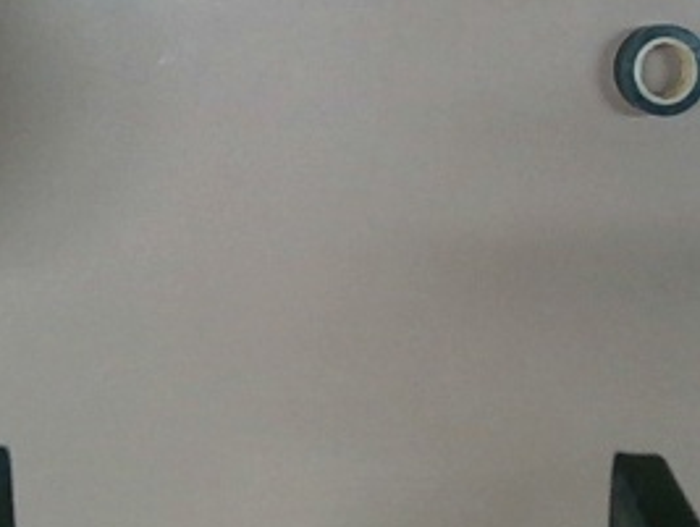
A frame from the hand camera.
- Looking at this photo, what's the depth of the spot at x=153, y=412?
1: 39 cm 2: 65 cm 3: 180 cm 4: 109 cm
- 2
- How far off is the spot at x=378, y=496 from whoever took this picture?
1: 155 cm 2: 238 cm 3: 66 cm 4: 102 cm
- 3
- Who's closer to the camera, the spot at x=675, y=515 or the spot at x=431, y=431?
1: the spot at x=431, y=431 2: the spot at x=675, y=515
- 2
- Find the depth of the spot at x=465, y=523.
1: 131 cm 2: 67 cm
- 2
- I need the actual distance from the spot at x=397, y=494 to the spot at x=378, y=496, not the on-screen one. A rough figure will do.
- 1 cm
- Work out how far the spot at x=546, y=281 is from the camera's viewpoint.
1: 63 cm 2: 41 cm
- 1
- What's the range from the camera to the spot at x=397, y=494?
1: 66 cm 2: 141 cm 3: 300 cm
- 1
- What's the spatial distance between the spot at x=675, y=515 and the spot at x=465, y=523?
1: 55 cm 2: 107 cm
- 1
